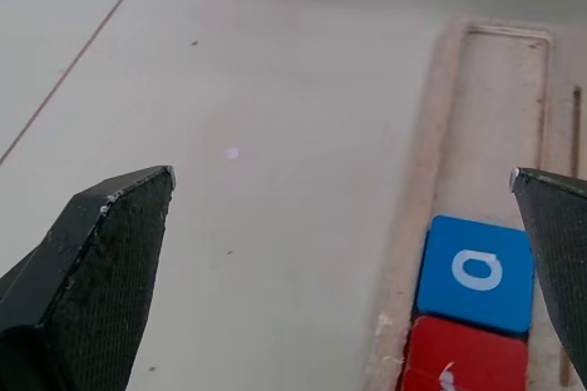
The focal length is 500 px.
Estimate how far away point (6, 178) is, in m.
0.20
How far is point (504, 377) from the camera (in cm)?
13.1
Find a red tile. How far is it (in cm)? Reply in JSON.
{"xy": [464, 379], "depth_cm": 13.2}
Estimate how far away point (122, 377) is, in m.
0.07
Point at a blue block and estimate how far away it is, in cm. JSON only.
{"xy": [475, 281], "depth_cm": 14.5}
